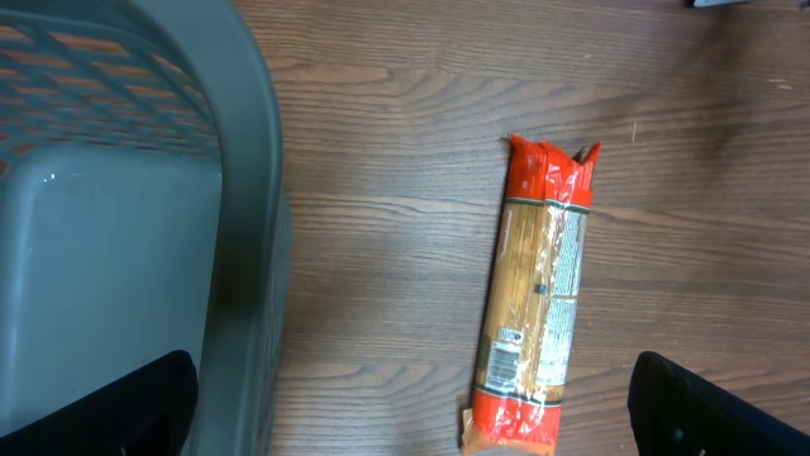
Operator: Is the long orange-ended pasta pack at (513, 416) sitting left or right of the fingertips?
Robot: right
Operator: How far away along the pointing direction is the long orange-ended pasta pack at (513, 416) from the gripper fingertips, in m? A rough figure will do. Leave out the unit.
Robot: 0.19
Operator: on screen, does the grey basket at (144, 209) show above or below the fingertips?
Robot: above
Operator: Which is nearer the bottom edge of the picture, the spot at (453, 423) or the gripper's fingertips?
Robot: the spot at (453, 423)
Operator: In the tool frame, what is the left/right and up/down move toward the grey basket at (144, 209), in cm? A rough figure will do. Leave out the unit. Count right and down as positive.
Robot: [-23, 7]
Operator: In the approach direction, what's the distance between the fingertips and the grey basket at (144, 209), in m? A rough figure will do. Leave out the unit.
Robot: 0.26
